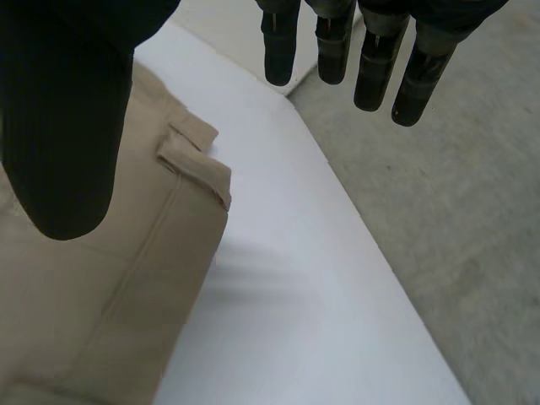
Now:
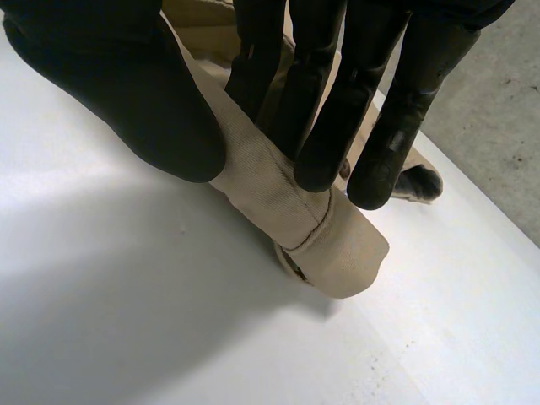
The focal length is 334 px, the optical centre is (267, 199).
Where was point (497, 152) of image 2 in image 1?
[516, 388]
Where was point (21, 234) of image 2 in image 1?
out of view
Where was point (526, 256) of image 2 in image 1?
out of view
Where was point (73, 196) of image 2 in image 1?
out of view
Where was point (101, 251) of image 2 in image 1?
out of view
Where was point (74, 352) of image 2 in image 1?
out of view
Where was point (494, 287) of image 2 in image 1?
out of view
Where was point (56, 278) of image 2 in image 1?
out of view
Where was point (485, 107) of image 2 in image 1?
[504, 323]
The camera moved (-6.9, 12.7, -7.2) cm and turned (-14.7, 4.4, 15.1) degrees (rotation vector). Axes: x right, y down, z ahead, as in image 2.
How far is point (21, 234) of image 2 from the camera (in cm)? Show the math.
Match in image 1: out of view, so can't triangulate
Depth by eye ≈ 11.9 cm
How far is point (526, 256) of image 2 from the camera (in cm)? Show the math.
Match in image 1: out of view, so can't triangulate
Depth by eye ≈ 47.4 cm
